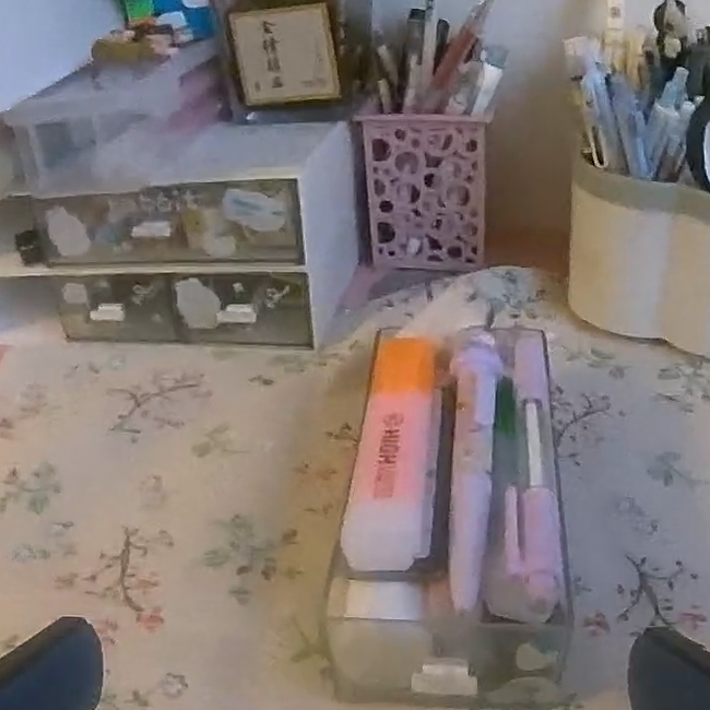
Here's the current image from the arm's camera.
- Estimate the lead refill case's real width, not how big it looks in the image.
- Roughly 6.7 cm
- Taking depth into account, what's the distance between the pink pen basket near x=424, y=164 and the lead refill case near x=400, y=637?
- Roughly 29.2 cm
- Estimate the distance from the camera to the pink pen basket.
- Roughly 43.2 cm
